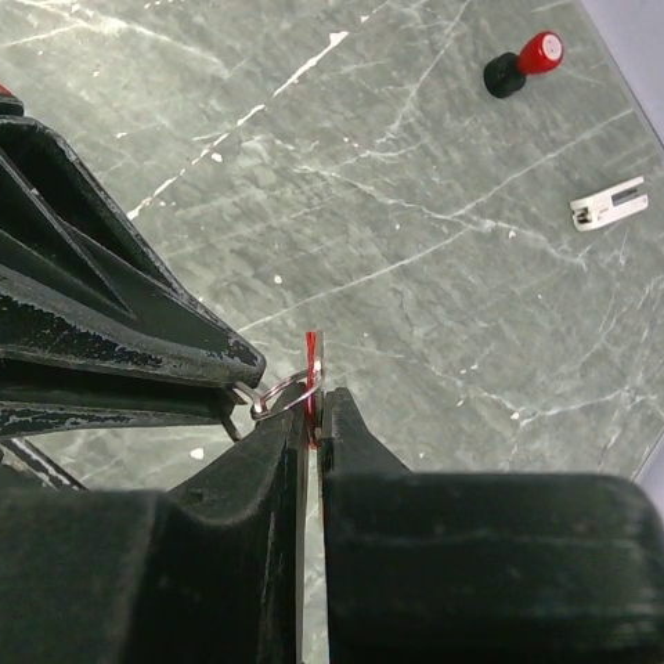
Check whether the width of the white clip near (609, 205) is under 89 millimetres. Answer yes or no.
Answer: Yes.
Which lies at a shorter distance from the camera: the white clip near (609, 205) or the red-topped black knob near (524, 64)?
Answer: red-topped black knob
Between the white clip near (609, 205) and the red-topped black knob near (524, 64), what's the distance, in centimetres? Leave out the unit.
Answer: 18.8
